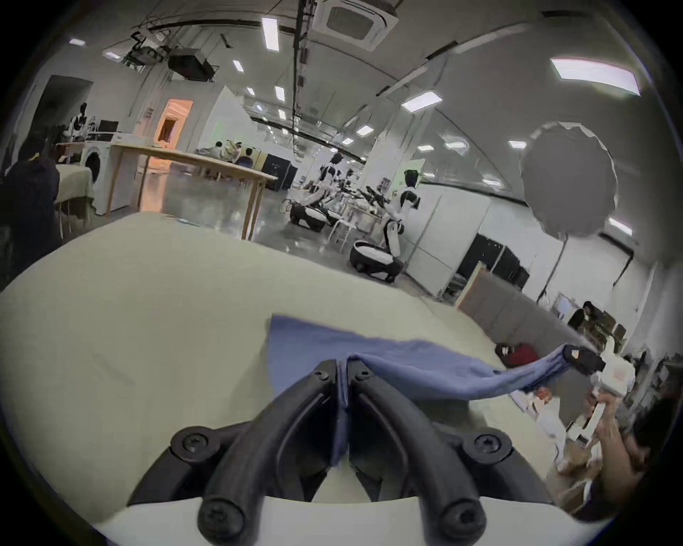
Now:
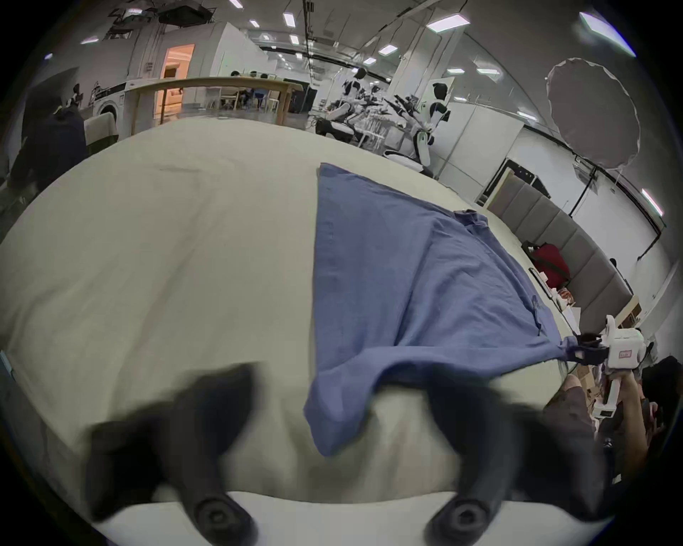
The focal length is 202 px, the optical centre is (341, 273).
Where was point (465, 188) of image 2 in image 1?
[434, 273]
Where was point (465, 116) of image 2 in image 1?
[433, 199]
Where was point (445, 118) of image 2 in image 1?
[415, 206]
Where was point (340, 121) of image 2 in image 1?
[315, 206]
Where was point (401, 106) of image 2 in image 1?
[372, 196]
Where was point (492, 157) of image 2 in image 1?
[461, 240]
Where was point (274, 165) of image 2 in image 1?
[203, 362]
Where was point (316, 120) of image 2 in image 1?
[291, 205]
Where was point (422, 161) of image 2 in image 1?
[391, 251]
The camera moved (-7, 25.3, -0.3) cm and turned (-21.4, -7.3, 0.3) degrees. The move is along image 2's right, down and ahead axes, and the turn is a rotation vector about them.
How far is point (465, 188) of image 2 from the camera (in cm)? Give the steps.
Match in image 1: (434, 273)
Lens distortion: too large to triangulate
Depth ≈ 255.6 cm
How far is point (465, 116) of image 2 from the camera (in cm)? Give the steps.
Match in image 1: (433, 199)
Lens distortion: too large to triangulate
Depth ≈ 233.0 cm
